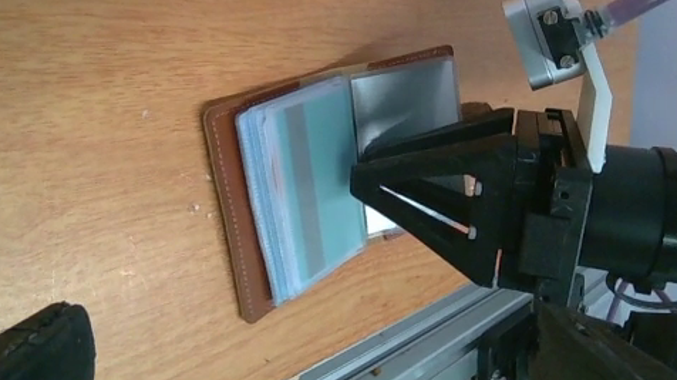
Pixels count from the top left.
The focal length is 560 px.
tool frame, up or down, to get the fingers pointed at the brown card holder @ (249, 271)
down
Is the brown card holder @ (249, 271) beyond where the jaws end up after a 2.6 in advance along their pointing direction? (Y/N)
Y
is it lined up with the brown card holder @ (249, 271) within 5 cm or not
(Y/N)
N
